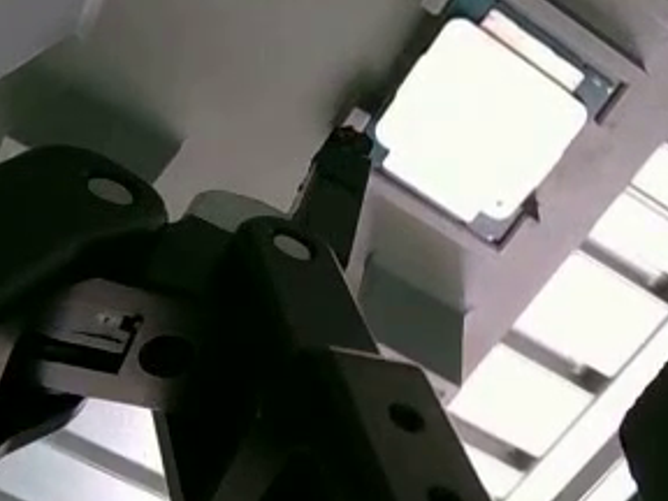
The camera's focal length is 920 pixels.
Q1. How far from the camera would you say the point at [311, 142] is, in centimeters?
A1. 25.8 cm

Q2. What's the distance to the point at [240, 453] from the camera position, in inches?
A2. 3.9 in

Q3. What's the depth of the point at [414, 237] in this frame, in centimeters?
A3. 26.6 cm

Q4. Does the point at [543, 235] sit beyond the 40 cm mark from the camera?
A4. no

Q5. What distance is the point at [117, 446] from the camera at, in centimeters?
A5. 32.6 cm

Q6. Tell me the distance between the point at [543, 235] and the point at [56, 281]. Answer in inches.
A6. 7.3 in

